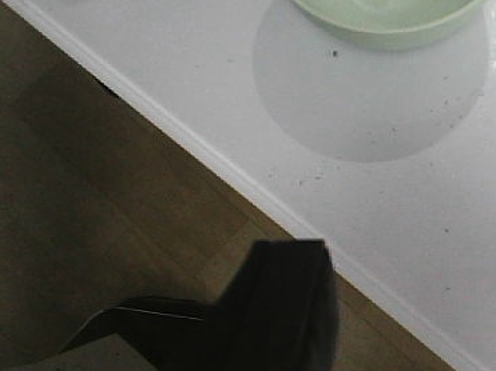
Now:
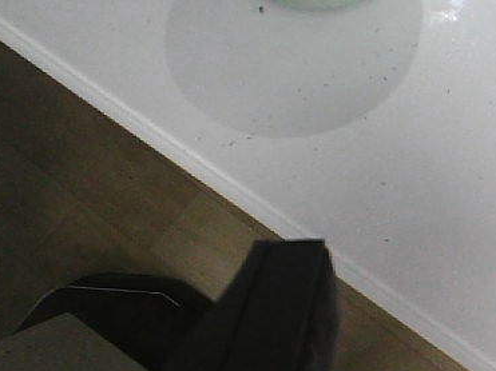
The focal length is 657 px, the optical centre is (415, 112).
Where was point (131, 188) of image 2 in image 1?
[183, 214]
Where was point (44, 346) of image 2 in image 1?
[93, 365]
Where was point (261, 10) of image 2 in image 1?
[335, 54]
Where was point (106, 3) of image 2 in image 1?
[190, 41]
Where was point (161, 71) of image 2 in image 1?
[237, 108]
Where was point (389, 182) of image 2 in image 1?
[451, 228]
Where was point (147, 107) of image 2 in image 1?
[223, 142]
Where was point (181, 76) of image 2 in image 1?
[256, 114]
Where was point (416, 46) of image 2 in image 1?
[482, 94]
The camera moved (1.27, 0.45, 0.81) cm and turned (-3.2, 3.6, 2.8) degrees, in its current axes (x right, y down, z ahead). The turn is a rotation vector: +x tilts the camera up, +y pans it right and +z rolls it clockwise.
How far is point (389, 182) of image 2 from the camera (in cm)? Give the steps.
In image 1: (451, 228)
Lens distortion: small
Corrected for the turn = (451, 228) rotated by (3.2, -3.6, -2.8) degrees = (414, 189)
Shift in x = 414 - 389 = 25 px
Pixels from centre = 414 - 415 = -1 px
Depth = (focal length * move right - pixels from centre * move ahead) / shift = (657 * 1.27 - (-1) * 0.81) / 25 = (834.39 - (-0.81)) / 25 = 835.2 / 25 = 33.4 cm
